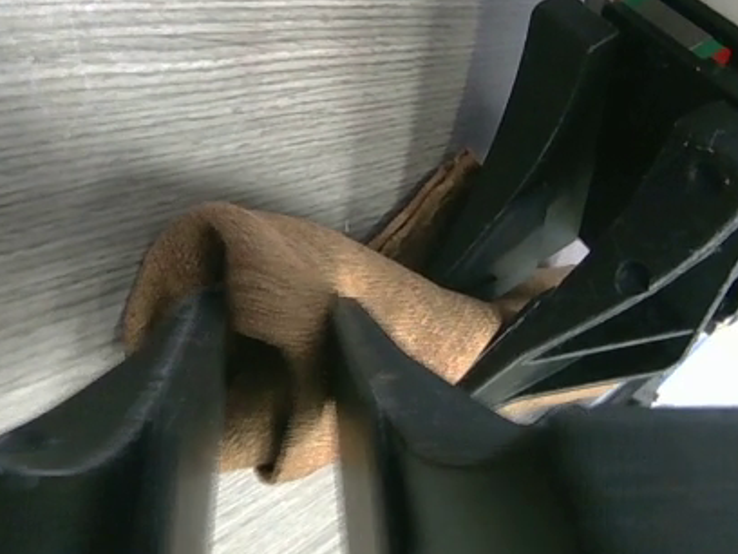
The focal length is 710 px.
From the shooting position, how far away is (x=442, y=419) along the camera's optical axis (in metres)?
0.083

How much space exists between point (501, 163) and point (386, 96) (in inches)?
1.58

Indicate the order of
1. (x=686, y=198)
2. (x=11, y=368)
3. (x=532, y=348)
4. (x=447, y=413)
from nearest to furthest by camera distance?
(x=447, y=413) → (x=11, y=368) → (x=686, y=198) → (x=532, y=348)

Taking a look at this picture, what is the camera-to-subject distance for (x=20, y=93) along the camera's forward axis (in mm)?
111

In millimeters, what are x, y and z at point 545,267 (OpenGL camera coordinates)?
(58, 4, -244)

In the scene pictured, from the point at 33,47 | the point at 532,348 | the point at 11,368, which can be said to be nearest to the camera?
the point at 33,47

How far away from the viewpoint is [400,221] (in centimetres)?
21.6

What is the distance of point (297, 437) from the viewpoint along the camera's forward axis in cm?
14.5

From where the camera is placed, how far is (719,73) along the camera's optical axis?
16.4 centimetres

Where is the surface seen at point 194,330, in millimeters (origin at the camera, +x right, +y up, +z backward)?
(-29, -9, -115)

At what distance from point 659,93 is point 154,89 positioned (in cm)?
12.1

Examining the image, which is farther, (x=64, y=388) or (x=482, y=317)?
(x=482, y=317)

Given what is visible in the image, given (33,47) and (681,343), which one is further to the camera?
(681,343)

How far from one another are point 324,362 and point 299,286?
1.6 centimetres

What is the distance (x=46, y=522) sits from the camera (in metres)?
0.046

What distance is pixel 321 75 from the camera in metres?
0.167

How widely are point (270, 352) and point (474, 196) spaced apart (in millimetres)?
93

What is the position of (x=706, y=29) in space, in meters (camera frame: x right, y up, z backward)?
(0.079, 0.058, -0.172)

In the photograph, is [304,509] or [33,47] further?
[304,509]

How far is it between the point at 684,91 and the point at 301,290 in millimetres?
103

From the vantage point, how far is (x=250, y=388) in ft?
0.470

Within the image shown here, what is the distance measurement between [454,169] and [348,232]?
0.146 ft

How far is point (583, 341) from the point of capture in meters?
0.203
